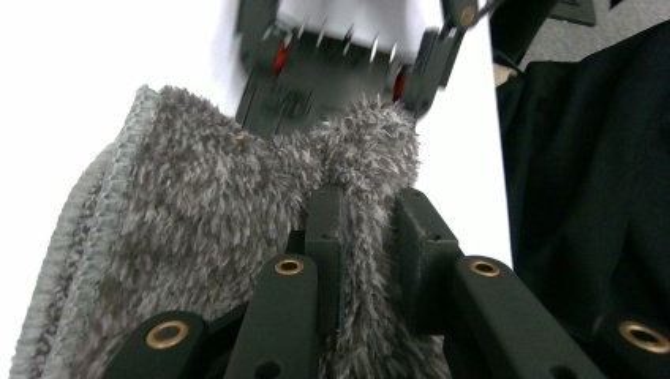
> checking depth order, the spot at pixel (184,78) or the spot at pixel (35,210) nearer the camera? Reply in plain English.
The spot at pixel (35,210) is nearer the lens.
> Next, the distance between the spot at pixel (35,210) and the spot at pixel (184,78). Reply in plain English.
Somewhere around 0.083 metres.
> what depth is the spot at pixel (639,207) at
Reply in plain English.
Roughly 0.203 metres.
> How far are the spot at pixel (598,266) and the spot at pixel (560,204) from each other? Reply in plain English.
They're about 0.043 metres apart.
> How much more depth does the spot at pixel (560,204) have than the spot at pixel (397,87)? Reply in plain English.
by 0.074 metres
> the spot at pixel (116,117) vs the spot at pixel (598,266), which is further away
Reply in plain English.
The spot at pixel (598,266) is farther.
> Give me the direct distance from the spot at pixel (116,117) to the spot at pixel (639,207). Reply in plain English.
Straight line: 0.288 metres.
